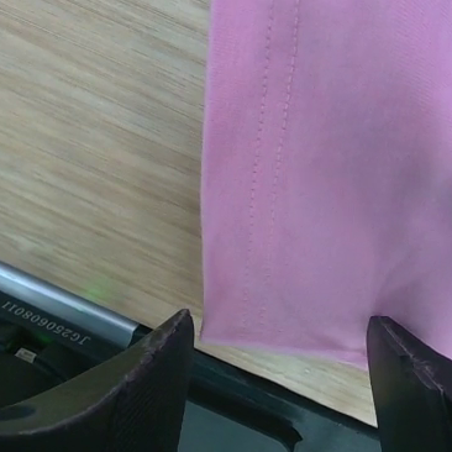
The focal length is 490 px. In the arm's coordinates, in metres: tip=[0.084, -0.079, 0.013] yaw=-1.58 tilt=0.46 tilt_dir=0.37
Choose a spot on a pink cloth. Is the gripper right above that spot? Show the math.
Pink cloth: pixel (447, 150)
Where the gripper would land: (288, 314)
Error right in the picture ≈ 0.042 m
Error up in the picture ≈ 0.055 m
Picture right, in the arm's axes = (cos(yaw), sin(yaw)) = (cos(-1.58), sin(-1.58)) = (-0.009, -1.000)
Picture up, in the arm's axes = (-sin(yaw), cos(yaw)) = (1.000, -0.009)
Move = error right · picture right + error up · picture up = 0.042 · (-0.009, -1.000) + 0.055 · (1.000, -0.009) = (0.055, -0.042) m
Target = tip + move = (0.084, -0.079) + (0.055, -0.042) = (0.139, -0.121) m
Length of the move = √(0.055² + (-0.042)²) = 0.069 m
Lined up (within 0.02 m)? 0.069 ≥ 0.02, so no
